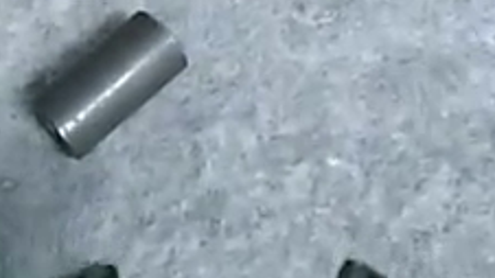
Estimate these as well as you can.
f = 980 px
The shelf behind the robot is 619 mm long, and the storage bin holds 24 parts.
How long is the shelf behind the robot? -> The shelf behind the robot is 619 mm long.
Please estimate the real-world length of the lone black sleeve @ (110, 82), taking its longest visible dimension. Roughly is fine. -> 4 centimeters, roughly.
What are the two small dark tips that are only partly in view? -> The gripper's fingertips
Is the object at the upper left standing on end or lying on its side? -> Lying on its side
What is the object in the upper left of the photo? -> A shiny grey cylinder
